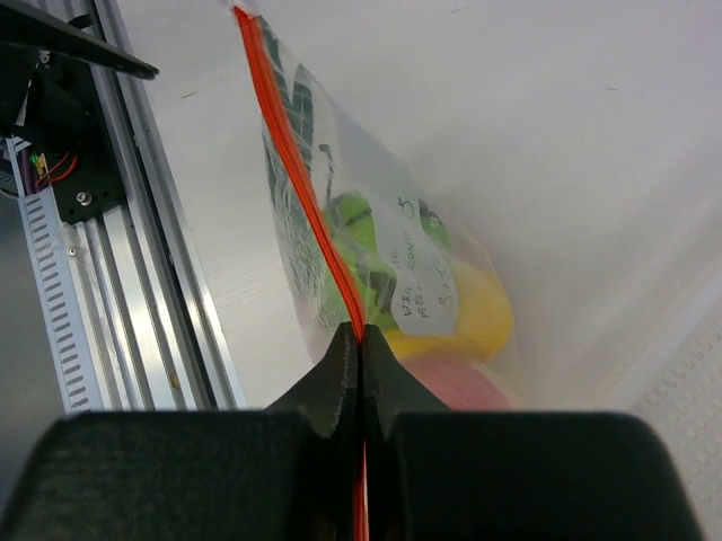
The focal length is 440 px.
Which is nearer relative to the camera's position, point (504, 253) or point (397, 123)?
point (504, 253)

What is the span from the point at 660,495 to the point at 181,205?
0.45m

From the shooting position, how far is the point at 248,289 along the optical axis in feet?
1.31

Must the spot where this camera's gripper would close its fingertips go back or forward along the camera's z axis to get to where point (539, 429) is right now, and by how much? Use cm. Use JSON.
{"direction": "back", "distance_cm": 11.6}

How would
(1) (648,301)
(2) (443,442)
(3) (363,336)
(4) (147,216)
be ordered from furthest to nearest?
(4) (147,216) → (1) (648,301) → (3) (363,336) → (2) (443,442)

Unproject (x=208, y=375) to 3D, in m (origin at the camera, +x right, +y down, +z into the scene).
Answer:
(-0.141, 0.090, 0.395)

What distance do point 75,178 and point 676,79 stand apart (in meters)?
0.56

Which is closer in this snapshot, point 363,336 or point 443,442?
point 443,442

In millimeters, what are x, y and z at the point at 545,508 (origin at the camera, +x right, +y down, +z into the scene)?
(12, 16, 30)

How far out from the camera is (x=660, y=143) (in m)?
0.35

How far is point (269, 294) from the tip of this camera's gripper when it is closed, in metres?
0.26

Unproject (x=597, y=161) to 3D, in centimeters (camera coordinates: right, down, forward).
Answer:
(19.1, -9.4, 36.1)

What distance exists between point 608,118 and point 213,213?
0.36m

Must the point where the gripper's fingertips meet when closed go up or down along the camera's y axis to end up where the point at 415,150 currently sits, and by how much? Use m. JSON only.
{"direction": "up", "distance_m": 0.130}

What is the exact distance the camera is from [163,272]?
0.42 m

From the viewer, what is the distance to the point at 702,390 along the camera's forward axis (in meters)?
0.32

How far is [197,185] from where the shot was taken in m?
0.43

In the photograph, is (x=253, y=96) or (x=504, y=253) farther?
(x=253, y=96)

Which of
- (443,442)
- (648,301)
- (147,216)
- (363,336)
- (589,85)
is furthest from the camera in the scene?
(147,216)

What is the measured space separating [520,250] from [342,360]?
0.949ft

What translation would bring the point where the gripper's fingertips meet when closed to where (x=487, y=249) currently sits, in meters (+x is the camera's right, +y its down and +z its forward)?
(0.103, -0.041, 0.215)

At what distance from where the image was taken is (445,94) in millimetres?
396

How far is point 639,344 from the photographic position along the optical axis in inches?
13.10

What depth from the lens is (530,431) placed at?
0.03m

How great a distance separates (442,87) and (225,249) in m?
0.25

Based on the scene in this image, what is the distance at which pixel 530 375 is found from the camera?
0.34 meters

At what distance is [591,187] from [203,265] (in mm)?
346
